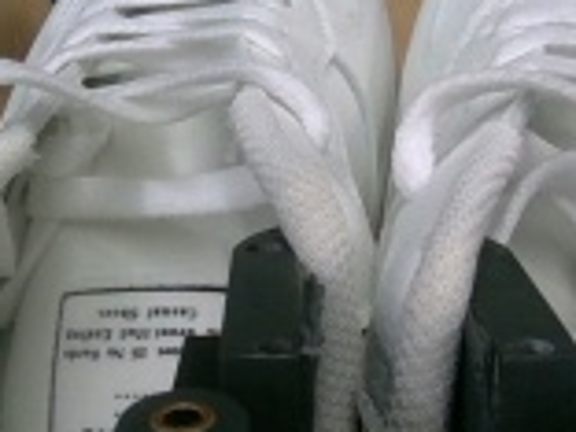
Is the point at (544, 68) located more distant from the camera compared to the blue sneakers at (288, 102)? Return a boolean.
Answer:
I can't spot any blue sneakers.
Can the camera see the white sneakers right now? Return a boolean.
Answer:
True
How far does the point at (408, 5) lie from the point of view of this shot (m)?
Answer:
It's roughly 0.407 m from the lens.
